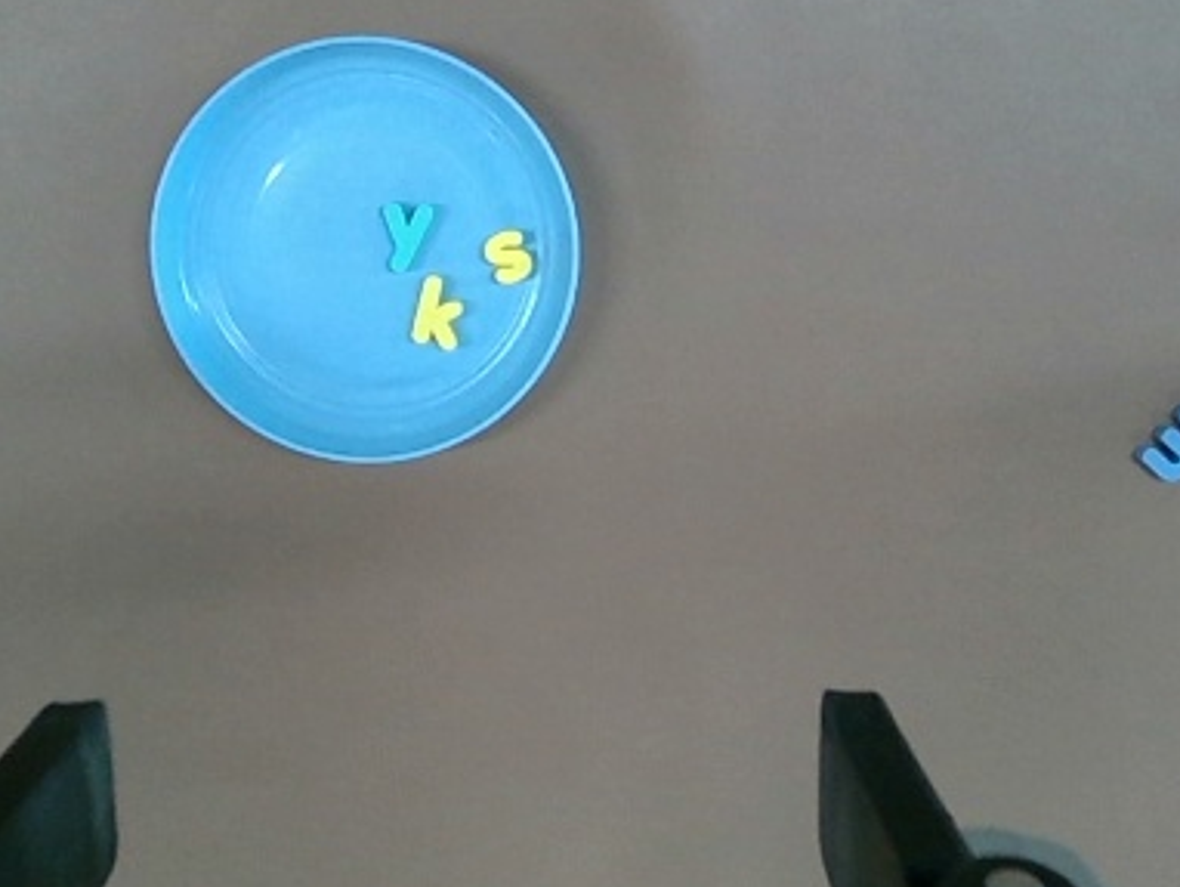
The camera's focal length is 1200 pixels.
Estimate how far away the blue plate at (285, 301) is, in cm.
55.1
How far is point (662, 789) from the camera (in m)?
0.61
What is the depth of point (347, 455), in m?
0.56
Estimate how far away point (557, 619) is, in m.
0.60
